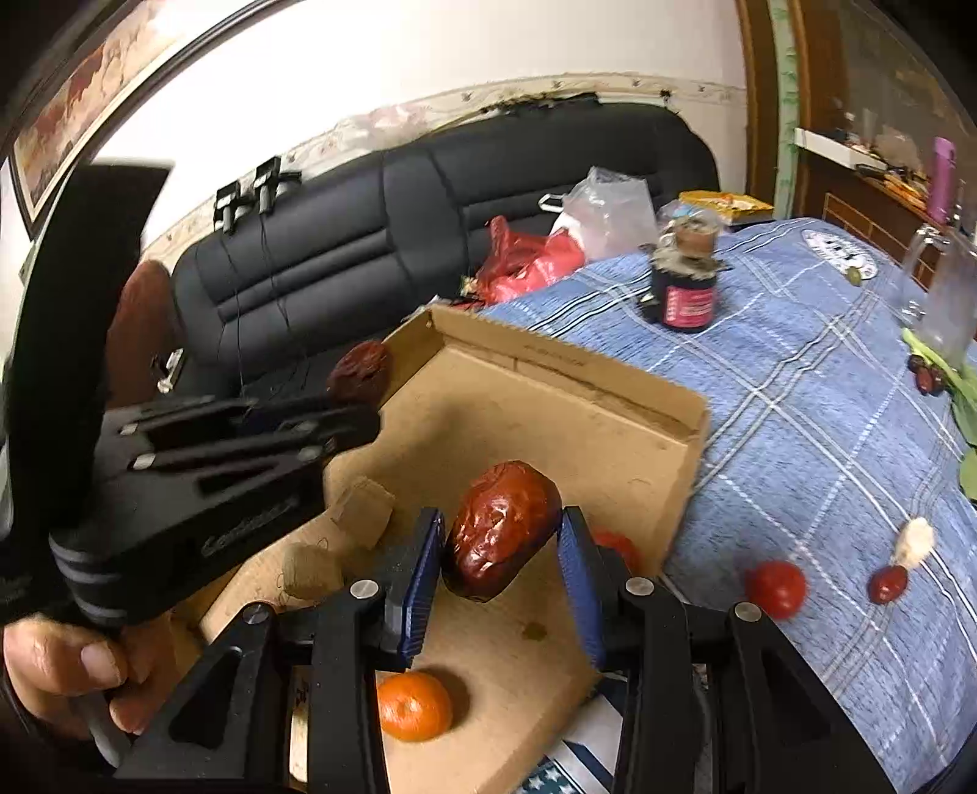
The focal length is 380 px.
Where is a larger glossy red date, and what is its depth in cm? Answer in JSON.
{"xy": [500, 528], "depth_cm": 10.6}
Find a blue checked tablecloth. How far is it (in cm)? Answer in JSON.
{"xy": [813, 440], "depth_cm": 18.4}
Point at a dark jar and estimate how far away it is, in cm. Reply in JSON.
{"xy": [684, 291], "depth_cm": 24.4}
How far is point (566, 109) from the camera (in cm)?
82.9
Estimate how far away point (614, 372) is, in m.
0.207
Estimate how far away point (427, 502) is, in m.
0.204
